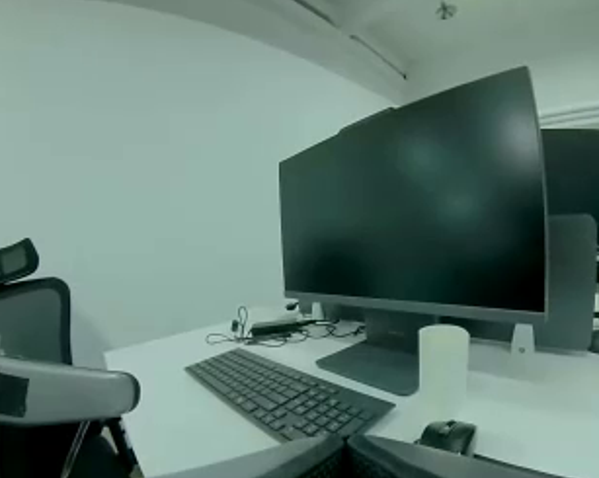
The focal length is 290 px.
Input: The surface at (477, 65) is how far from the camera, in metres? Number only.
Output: 2.76
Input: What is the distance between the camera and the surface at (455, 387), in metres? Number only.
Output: 0.29
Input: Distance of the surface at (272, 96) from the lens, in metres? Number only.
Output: 2.14
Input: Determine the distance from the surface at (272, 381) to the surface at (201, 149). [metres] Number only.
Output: 1.62
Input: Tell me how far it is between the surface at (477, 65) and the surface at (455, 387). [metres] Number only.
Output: 3.71
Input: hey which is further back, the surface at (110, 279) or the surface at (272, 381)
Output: surface at (110, 279)
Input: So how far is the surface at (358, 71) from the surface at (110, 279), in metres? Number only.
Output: 2.87
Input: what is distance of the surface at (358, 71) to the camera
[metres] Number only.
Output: 2.88
